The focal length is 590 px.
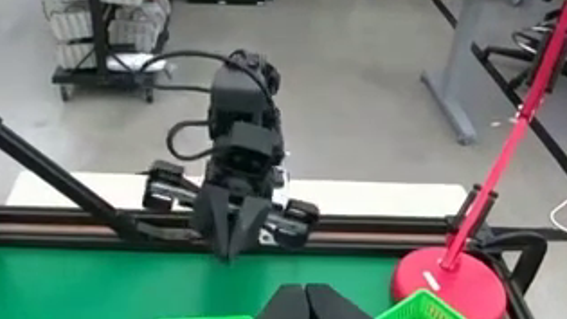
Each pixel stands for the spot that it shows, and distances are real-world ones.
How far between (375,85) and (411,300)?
2.705 meters

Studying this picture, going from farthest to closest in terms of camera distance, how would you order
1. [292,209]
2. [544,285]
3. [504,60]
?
[504,60]
[544,285]
[292,209]

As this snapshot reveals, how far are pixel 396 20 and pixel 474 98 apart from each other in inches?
45.12

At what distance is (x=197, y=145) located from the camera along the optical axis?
103.32 inches

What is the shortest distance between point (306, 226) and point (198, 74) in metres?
2.724

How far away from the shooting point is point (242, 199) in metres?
0.613

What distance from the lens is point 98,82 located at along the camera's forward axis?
2835mm

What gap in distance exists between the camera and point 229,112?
639 mm

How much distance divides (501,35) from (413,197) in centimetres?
324.7

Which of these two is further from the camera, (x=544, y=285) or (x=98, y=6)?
(x=98, y=6)

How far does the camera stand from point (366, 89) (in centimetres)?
326.9

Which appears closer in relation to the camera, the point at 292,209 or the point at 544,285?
the point at 292,209

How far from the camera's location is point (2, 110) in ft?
8.852

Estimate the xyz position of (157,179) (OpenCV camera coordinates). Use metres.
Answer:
(-0.134, 0.021, 0.610)

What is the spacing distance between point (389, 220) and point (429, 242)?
65 mm

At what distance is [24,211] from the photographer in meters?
0.831

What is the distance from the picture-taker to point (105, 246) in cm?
80.0

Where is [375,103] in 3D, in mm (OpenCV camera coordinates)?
(475, -288, 3133)

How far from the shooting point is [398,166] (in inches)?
103.60

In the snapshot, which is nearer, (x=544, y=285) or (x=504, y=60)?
(x=544, y=285)

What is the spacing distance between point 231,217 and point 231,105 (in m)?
0.121

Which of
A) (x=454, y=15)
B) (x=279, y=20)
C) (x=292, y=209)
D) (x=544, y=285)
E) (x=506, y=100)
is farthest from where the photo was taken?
(x=454, y=15)

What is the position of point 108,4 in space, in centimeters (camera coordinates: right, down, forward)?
(-84.8, -74.6, 283.3)
